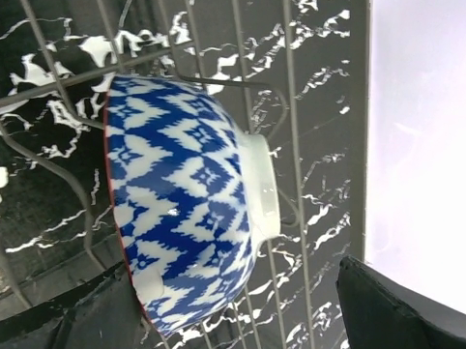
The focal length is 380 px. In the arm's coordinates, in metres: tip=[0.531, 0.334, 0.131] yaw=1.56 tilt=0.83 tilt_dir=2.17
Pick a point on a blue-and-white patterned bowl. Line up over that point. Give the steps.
Blue-and-white patterned bowl: pixel (193, 183)
Going straight down, the gripper lands at: (241, 261)
Offset right in the picture ≈ -0.015 m
Offset up in the picture ≈ 0.035 m
Picture right, in the arm's axes = (cos(yaw), sin(yaw)) = (cos(1.56), sin(1.56)) = (0.011, 1.000)
Picture up, in the arm's axes = (-sin(yaw), cos(yaw)) = (-1.000, 0.011)
Move = offset right · picture right + offset up · picture up = -0.015 · (0.011, 1.000) + 0.035 · (-1.000, 0.011) = (-0.035, -0.015) m
Goal = tip + move = (0.531, 0.334) + (-0.035, -0.015) = (0.496, 0.319) m
Distance to move = √((-0.035)² + (-0.015)²) = 0.038 m
Lined up before moving (within 0.02 m)? 0.038 ≥ 0.02, so no
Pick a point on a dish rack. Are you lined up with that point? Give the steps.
Dish rack: pixel (171, 57)
Going straight down, the gripper lands at: (241, 261)
Offset right in the picture ≈ 0.045 m (measured parallel to the ground, though from here the point appears left of the landing spot)
Offset up in the picture ≈ 0.069 m
Picture right, in the arm's axes = (cos(yaw), sin(yaw)) = (cos(1.56), sin(1.56)) = (0.011, 1.000)
Picture up, in the arm's axes = (-sin(yaw), cos(yaw)) = (-1.000, 0.011)
Move = offset right · picture right + offset up · picture up = 0.045 · (0.011, 1.000) + 0.069 · (-1.000, 0.011) = (-0.069, 0.046) m
Goal = tip + move = (0.531, 0.334) + (-0.069, 0.046) = (0.462, 0.380) m
Distance to move = √((-0.069)² + 0.046²) = 0.083 m
Lined up (within 0.02 m)? 0.083 ≥ 0.02, so no
